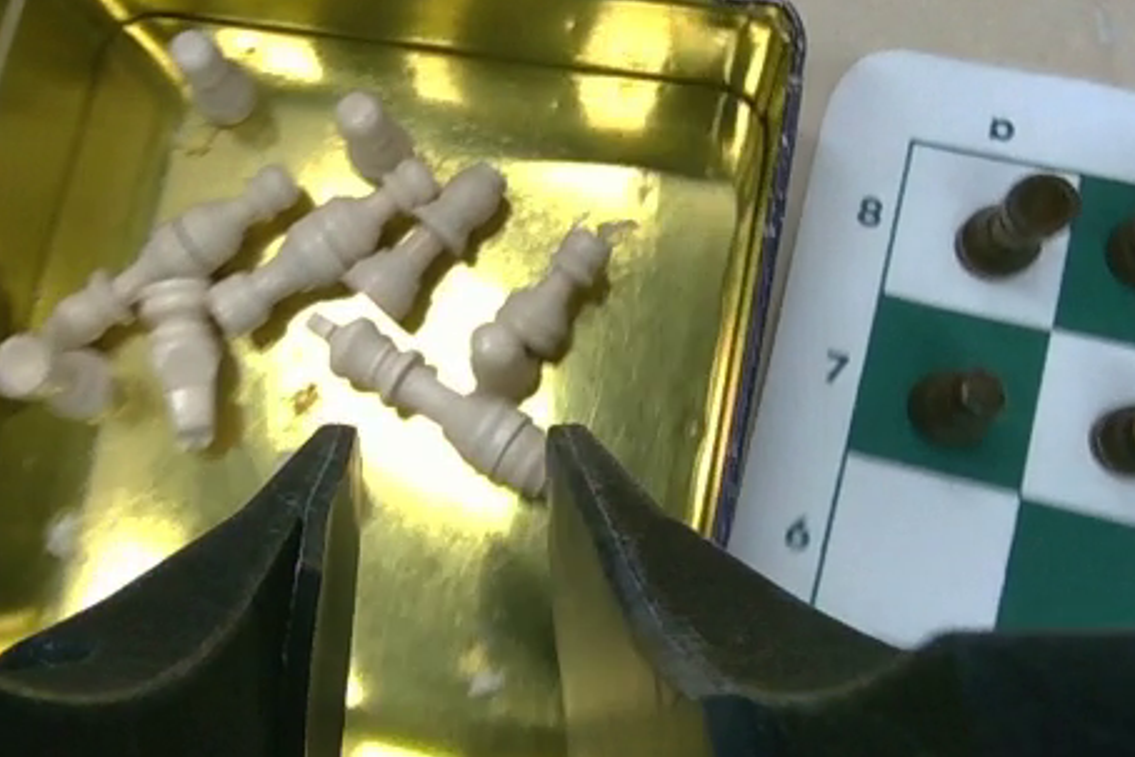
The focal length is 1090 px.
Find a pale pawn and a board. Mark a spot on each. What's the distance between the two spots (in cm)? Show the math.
Pale pawn: at (336, 236), depth ≈ 24.4 cm
Board: at (931, 540), depth ≈ 22.9 cm
Offset in the image plane ≈ 14.4 cm
Depth offset = 24.4 - 22.9 = 1.5 cm
Distance = sqrt(offset in the image plane^2 + depth offset^2) = sqrt(14.4^2 + 1.5^2) = 14.5 cm
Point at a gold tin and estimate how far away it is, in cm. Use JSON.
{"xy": [586, 78], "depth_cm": 25.6}
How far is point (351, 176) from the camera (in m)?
0.262
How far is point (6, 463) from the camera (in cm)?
25.7
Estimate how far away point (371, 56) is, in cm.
26.5
